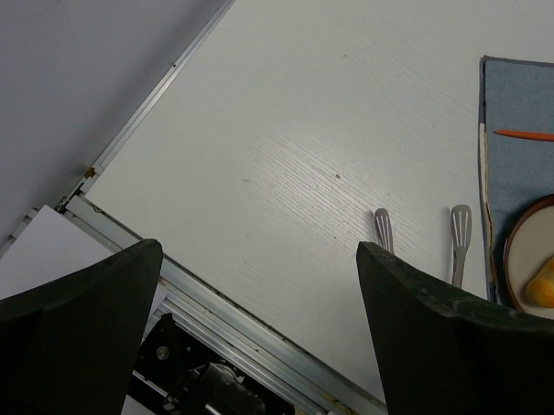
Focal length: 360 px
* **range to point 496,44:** 51.3 centimeters
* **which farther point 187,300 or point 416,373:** Point 187,300
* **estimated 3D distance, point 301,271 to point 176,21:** 35.4 centimeters
